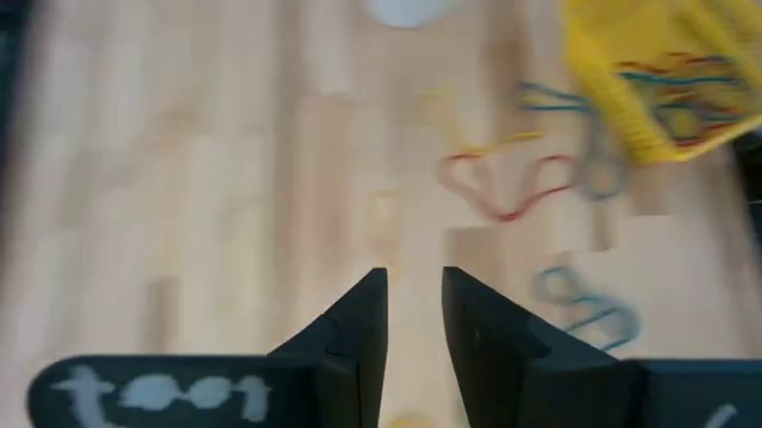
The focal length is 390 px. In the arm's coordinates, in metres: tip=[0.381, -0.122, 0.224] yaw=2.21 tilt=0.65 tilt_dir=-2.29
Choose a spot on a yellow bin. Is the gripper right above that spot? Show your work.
Yellow bin: at (617, 30)
Spot straight below the gripper: (439, 315)
Error right in the image ≈ 0.169 m
Error up in the image ≈ 0.243 m
Image right, in the arm's axes = (cos(yaw), sin(yaw)) = (cos(2.21), sin(2.21)) = (-0.597, 0.803)
Image up, in the arm's axes = (-sin(yaw), cos(yaw)) = (-0.803, -0.597)
Move = error right × image right + error up × image up = 0.169 × (-0.597, 0.803) + 0.243 × (-0.803, -0.597) = (-0.296, -0.009) m
Target = tip + move = (0.381, -0.122) + (-0.296, -0.009) = (0.085, -0.131) m
Length of the move = √((-0.296)² + (-0.009)²) = 0.296 m
Lined up (within 0.02 m)? 0.296 ≥ 0.02, so no
